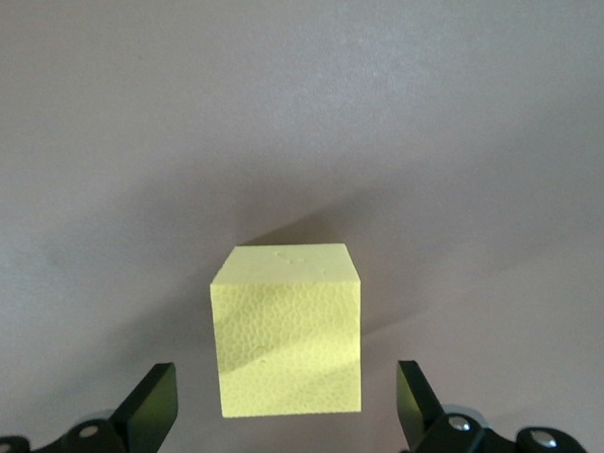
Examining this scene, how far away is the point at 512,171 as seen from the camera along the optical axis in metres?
0.205

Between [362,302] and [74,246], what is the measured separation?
0.526 feet

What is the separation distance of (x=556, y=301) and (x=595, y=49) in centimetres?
13.6

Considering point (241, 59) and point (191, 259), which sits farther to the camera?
point (191, 259)

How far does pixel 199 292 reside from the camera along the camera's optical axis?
0.219 meters

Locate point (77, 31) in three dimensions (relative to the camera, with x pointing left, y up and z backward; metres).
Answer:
(0.108, 0.094, -0.191)

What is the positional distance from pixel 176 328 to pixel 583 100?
251 mm

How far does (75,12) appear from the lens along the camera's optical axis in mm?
189

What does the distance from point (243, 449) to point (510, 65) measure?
0.265 m

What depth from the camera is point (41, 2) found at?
0.188 m

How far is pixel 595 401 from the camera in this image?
0.234 metres

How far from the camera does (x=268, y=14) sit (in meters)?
0.189

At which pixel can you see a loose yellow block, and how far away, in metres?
(287,330), 0.163 metres

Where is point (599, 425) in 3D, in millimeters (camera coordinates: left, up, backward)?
(-185, -124, -237)

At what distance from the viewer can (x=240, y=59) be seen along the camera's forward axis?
194 mm

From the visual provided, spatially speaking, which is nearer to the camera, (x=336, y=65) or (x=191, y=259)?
(x=336, y=65)

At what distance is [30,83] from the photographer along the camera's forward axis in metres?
0.196

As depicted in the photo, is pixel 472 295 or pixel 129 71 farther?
pixel 472 295
